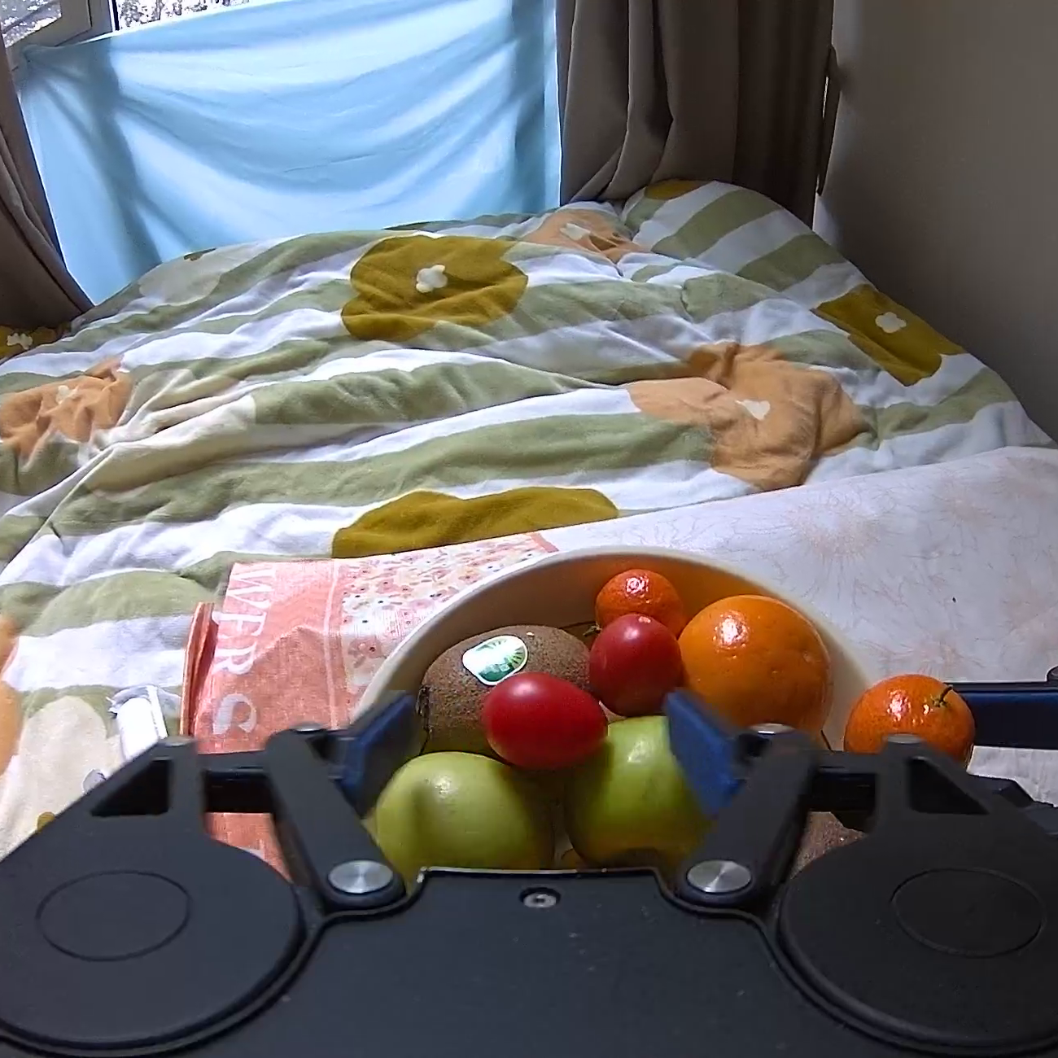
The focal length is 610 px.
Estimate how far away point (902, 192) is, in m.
0.905
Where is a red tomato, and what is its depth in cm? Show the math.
Location: (544, 720)
Opposite edges: (482, 721), (607, 721)
Size in pixels = 607 - 482 = 125 px
True size ≈ 3.6 cm
Depth = focal length * true size / size in pixels = 610 * 3.6 / 125 = 17.6 cm
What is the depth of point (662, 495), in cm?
56.1
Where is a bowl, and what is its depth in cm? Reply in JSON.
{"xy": [417, 631], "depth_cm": 21.8}
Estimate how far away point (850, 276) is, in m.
0.854
